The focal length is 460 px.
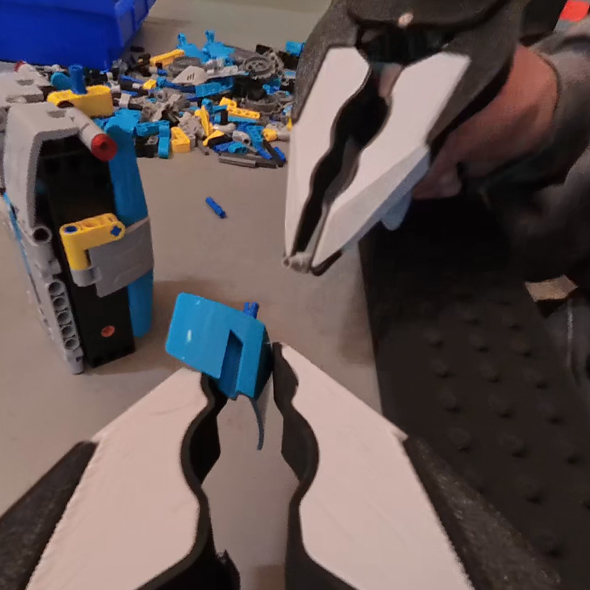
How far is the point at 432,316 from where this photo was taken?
0.873ft

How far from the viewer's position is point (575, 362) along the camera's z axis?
1.019 feet

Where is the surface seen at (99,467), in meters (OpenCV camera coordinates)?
(-0.037, 0.033, 0.079)

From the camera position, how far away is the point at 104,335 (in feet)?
0.715

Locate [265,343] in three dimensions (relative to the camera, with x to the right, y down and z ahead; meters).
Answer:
(-0.009, 0.015, 0.129)

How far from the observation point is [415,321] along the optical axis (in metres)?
0.261

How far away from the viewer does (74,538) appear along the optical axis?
0.064 meters

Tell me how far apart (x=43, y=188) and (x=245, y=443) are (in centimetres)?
13.0

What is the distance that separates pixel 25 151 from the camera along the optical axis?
0.161 m

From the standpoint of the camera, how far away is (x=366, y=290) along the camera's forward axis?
1.009 feet

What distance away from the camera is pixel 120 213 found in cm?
19.3

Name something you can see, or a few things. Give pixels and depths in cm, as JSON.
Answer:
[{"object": "small blue pin", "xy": [215, 207], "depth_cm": 35.3}, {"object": "black perforated strip", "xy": [512, 436], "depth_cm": 20.5}, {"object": "grey pin", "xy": [294, 262], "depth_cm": 21.1}]

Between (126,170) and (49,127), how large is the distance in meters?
0.031
